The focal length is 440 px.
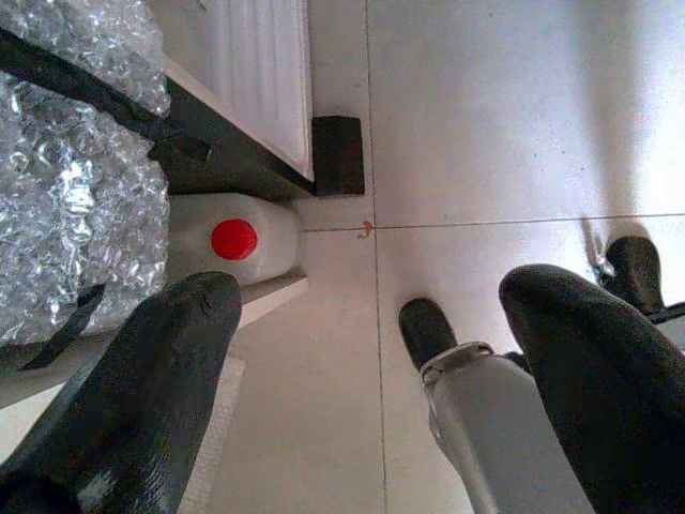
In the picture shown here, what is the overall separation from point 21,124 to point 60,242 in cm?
4.0

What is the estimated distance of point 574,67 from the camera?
61.7 centimetres

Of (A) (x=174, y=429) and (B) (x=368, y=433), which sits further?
(B) (x=368, y=433)

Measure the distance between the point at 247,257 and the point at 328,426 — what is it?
0.34 meters

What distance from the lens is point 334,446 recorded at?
0.67 meters

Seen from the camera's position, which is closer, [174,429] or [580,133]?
[174,429]

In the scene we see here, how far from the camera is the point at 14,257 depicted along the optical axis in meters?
0.14

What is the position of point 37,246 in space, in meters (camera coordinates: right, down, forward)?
(-0.105, -0.003, 0.147)

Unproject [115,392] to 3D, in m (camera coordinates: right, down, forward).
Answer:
(-0.032, 0.019, 0.060)

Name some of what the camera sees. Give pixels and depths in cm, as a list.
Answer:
- red cap [232, 239]: 45.9 cm

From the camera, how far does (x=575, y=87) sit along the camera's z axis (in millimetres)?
619

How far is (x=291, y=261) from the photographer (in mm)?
603

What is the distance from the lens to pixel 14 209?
0.14 meters

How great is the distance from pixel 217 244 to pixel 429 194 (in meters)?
0.34

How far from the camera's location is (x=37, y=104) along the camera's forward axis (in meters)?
0.14

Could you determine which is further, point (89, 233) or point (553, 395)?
point (89, 233)

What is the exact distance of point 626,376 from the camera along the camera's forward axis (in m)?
0.06

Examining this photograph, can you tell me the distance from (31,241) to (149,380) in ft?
0.38
